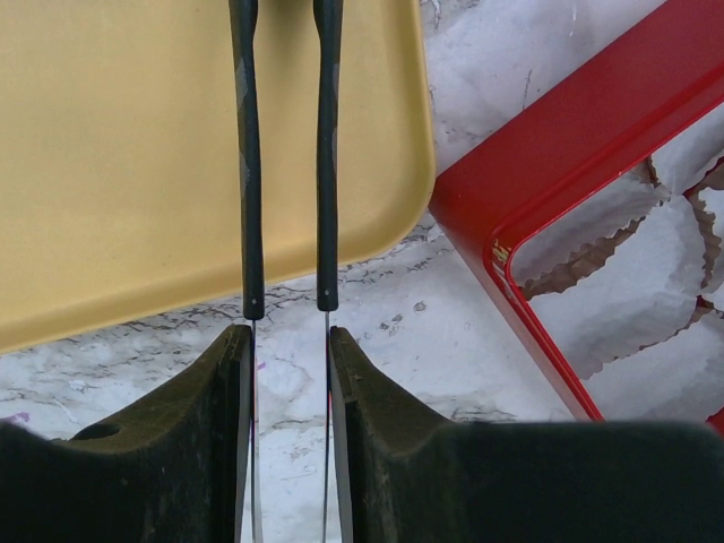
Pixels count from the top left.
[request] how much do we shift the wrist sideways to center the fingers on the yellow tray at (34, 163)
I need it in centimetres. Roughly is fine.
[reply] left 9 cm
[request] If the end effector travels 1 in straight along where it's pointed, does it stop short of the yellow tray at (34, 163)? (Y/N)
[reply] Y
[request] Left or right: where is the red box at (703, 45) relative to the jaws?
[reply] right
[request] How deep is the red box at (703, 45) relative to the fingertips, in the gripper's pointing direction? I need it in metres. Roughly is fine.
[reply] 0.07 m
